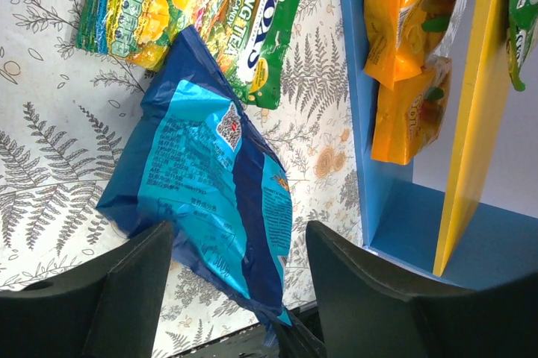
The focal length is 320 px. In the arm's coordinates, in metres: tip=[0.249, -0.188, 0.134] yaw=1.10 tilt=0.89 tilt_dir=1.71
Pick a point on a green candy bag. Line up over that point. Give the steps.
Green candy bag: pixel (528, 22)
Going straight down, the gripper lands at: (118, 159)
Error right in the image ~ 0.338 m
Error up in the image ~ 0.096 m
Image right, in the arm's axes = (cos(yaw), sin(yaw)) = (cos(1.10), sin(1.10)) = (0.454, 0.891)
Image up, in the arm's axes = (-sin(yaw), cos(yaw)) = (-0.891, 0.454)
Move = error right * image right + error up * image up = 0.338 * (0.454, 0.891) + 0.096 * (-0.891, 0.454) = (0.068, 0.345) m
Target = tip + move = (0.249, -0.188) + (0.068, 0.345) = (0.317, 0.157) m
Distance to move = sqrt(0.068**2 + 0.345**2) = 0.352 m
Lined up before the move (within 0.02 m)? 0.352 >= 0.02, so no
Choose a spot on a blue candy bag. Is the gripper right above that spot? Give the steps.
Blue candy bag: pixel (200, 134)
Going straight down, the gripper lands at: (118, 159)
Error right in the image ~ 0.033 m
Error up in the image ~ 0.023 m
Image right, in the arm's axes = (cos(yaw), sin(yaw)) = (cos(1.10), sin(1.10)) = (0.454, 0.891)
Image up, in the arm's axes = (-sin(yaw), cos(yaw)) = (-0.891, 0.454)
Move = error right * image right + error up * image up = 0.033 * (0.454, 0.891) + 0.023 * (-0.891, 0.454) = (-0.006, 0.040) m
Target = tip + move = (0.249, -0.188) + (-0.006, 0.040) = (0.243, -0.148) m
Distance to move = sqrt((-0.006)**2 + 0.040**2) = 0.040 m
Lined up (within 0.02 m)? 0.040 >= 0.02, so no
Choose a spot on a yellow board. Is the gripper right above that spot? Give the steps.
Yellow board: pixel (486, 85)
Going straight down, the gripper lands at: (118, 159)
Error right in the image ~ 0.361 m
Error up in the image ~ 0.036 m
Image right, in the arm's axes = (cos(yaw), sin(yaw)) = (cos(1.10), sin(1.10)) = (0.454, 0.891)
Image up, in the arm's axes = (-sin(yaw), cos(yaw)) = (-0.891, 0.454)
Move = error right * image right + error up * image up = 0.361 * (0.454, 0.891) + 0.036 * (-0.891, 0.454) = (0.132, 0.338) m
Target = tip + move = (0.249, -0.188) + (0.132, 0.338) = (0.381, 0.150) m
Distance to move = sqrt(0.132**2 + 0.338**2) = 0.363 m
Lined up (within 0.02 m)? 0.363 >= 0.02, so no
